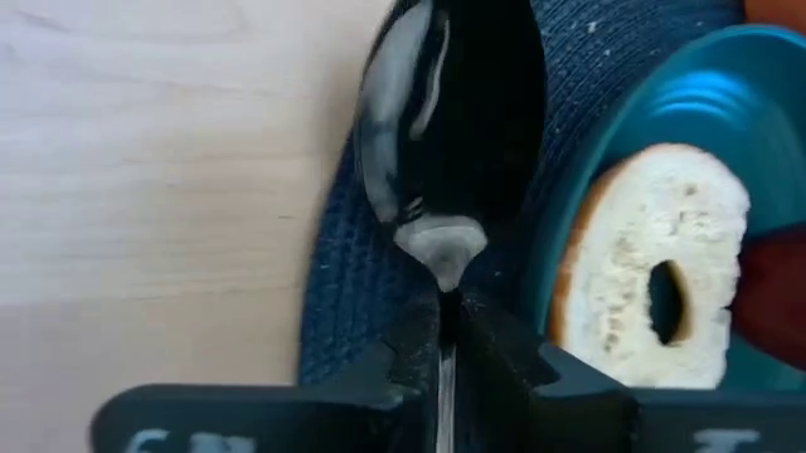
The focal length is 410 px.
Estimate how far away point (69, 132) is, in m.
0.088
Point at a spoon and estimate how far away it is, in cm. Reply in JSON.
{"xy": [451, 98], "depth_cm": 9.7}
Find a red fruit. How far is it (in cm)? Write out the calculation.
Pixel: (768, 307)
Edges: (768, 235), (768, 354)
Apparent span = 354 - 235 = 119 px
True span ≈ 4.6 cm
Depth = focal length * true span / apparent span = 410 * 4.6 / 119 = 15.8 cm
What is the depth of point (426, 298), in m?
0.096
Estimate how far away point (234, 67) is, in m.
0.101
